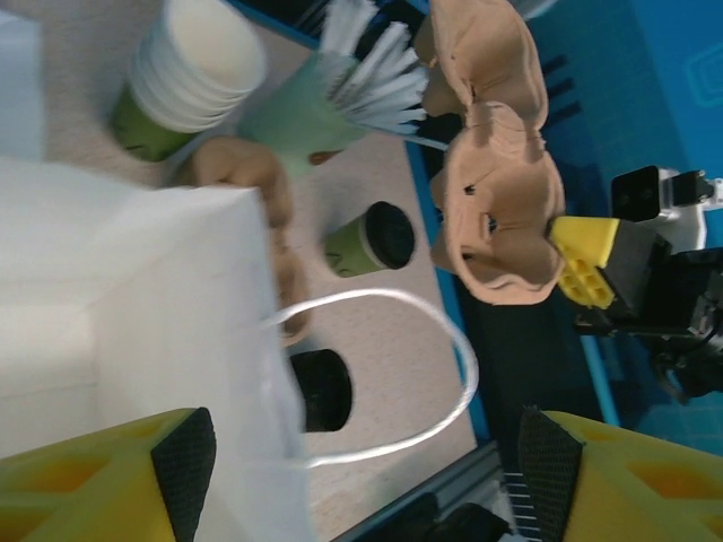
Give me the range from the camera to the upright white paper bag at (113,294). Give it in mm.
Maybe 352 millimetres.
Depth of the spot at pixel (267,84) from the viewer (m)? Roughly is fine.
That's 0.63 metres.
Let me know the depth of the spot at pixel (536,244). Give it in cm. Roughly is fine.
The camera is 29 centimetres from the spot at pixel (536,244).
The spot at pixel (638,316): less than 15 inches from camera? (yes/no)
yes
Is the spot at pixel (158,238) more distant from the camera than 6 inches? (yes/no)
yes
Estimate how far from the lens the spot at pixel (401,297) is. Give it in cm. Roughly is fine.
The spot at pixel (401,297) sits about 22 centimetres away.
